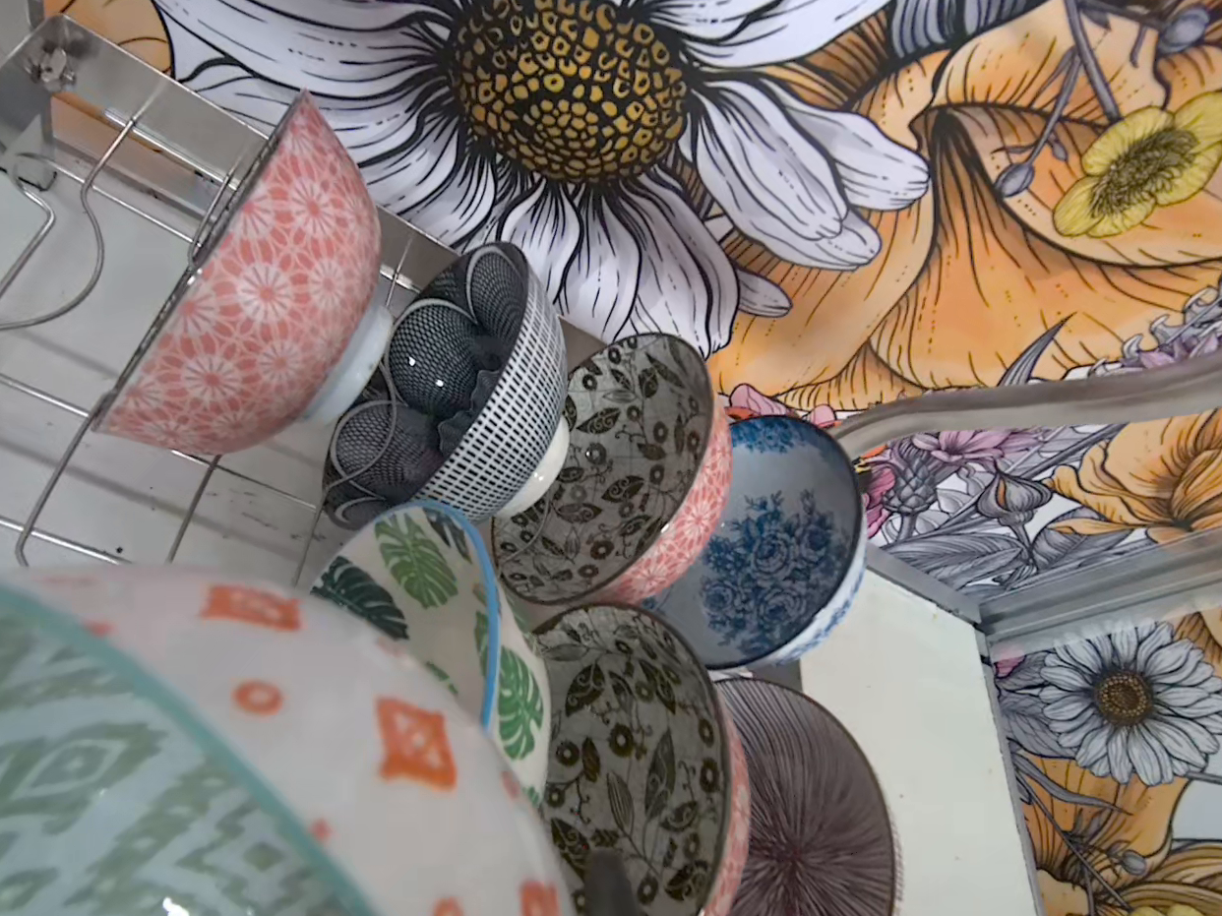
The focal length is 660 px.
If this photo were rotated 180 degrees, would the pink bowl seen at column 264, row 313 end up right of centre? Yes
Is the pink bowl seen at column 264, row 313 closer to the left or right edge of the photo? Left
